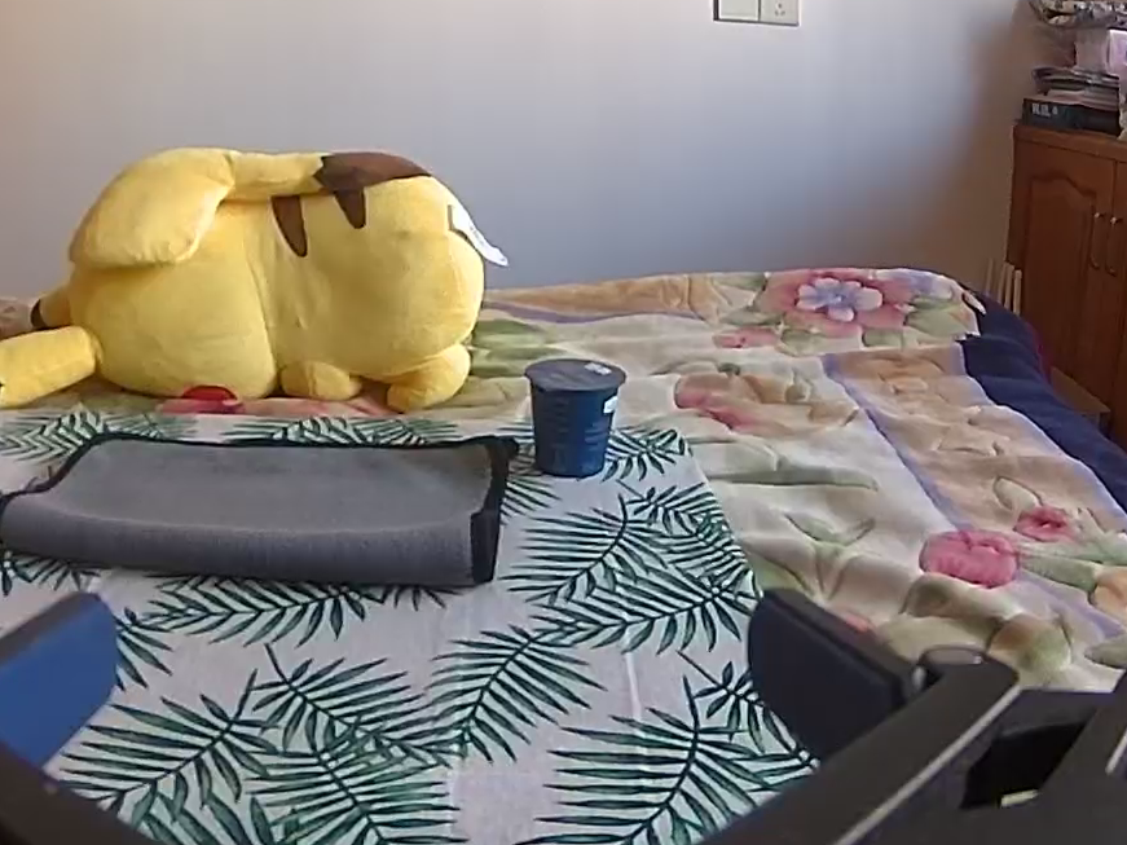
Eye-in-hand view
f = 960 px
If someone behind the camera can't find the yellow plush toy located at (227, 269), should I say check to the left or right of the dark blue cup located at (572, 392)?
left

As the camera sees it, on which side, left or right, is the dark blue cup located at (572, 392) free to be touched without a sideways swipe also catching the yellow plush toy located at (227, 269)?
right

